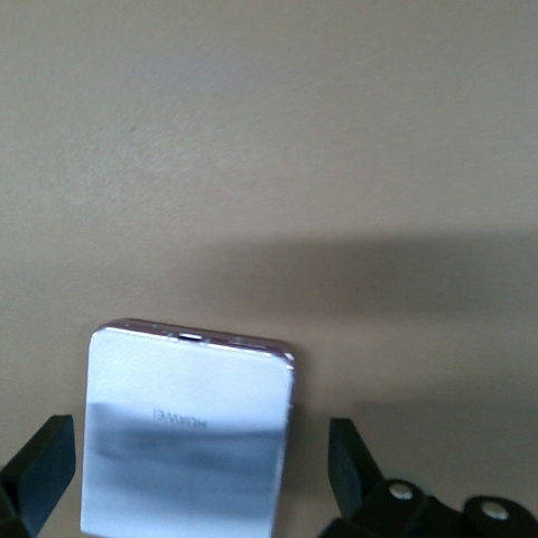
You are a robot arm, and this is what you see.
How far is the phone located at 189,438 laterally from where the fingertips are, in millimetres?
left by 5 mm
